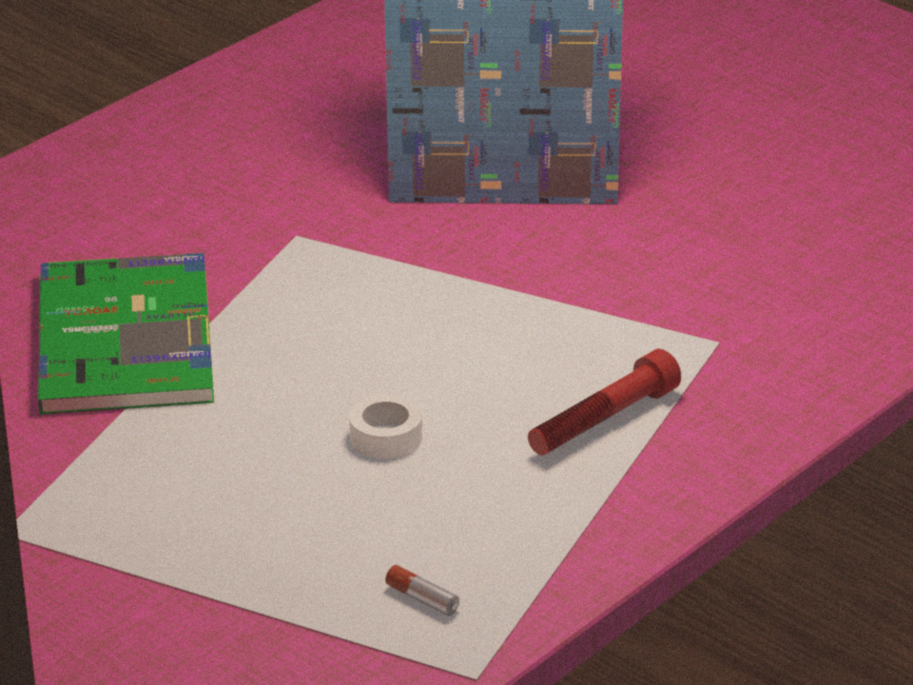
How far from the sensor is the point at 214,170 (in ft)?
7.558

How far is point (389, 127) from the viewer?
2224 mm

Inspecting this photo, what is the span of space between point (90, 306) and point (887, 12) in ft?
2.585

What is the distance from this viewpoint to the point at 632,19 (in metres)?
2.508

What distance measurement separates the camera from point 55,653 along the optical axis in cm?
182.0

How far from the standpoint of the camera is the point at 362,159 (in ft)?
7.600

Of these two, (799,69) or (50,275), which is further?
(799,69)

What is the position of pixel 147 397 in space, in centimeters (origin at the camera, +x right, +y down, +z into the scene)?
(-21.3, 3.8, 203.3)

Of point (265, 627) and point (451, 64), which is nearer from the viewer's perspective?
point (265, 627)

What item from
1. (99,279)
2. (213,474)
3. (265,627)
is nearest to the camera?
(265,627)

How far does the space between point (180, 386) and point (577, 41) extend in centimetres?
40.4

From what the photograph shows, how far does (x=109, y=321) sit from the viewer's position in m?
2.102

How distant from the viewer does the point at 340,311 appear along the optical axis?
7.000 ft

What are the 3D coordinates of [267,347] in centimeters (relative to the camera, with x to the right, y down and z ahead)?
(-13.4, 0.4, 209.6)

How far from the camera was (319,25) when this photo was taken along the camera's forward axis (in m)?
2.504

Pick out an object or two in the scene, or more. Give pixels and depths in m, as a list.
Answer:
- bolt (609, 401): 2.001 m

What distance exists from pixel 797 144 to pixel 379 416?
19.62 inches

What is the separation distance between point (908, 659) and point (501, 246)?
77.0cm
